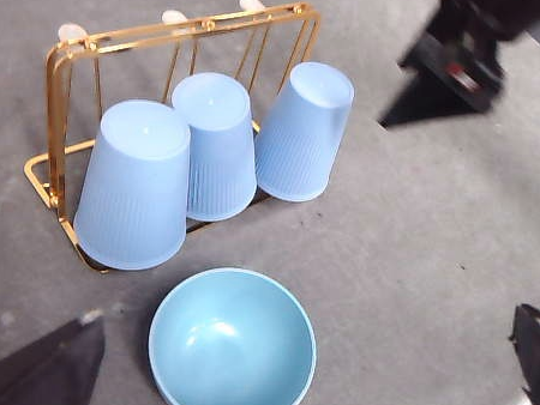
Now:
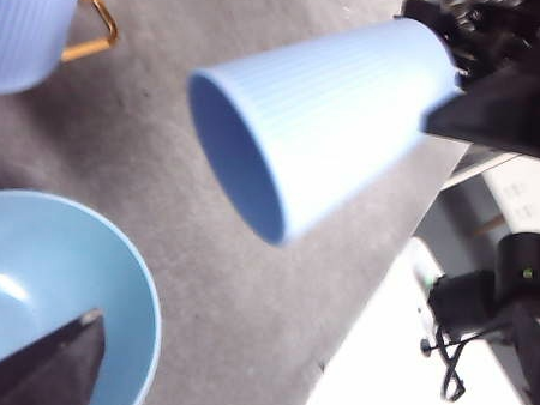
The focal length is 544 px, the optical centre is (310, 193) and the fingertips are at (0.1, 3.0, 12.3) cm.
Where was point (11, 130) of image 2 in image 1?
[234, 245]
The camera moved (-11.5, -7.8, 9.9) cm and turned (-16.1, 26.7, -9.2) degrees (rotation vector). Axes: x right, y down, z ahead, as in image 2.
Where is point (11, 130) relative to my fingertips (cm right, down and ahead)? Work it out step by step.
Match in image 1: (234, 245)
Lens distortion: small
Without the rotation = (234, 245) rotated by (16.1, -26.7, 9.2) degrees = (-67, 43)
Disparity in y = 43 - 130 = -87 px
Pixels from centre = 43 - 193 = -150 px
Depth = (focal length · move down - pixels from centre · move ahead) / disparity = (544 · (-7.8) - (-150) · 9.9) / (-87) = (-4243.2 - (-1485)) / (-87) = -2758.2 / (-87) = 31.7 cm
Right of the camera = (x - centre x) · depth / focal length = (11 - 310) · 31.7 / 544 = -17.4 cm
Down from the camera = (y - centre y) · depth / focal length = (130 - 193) · 31.7 / 544 = -3.7 cm
From the fingertips = (right, down, depth) - fingertips = (-17.4, -3.7, 31.7) - (0.1, 3.0, 12.3) = (-17.5, -6.7, 19.4) cm
Between the fingers? no
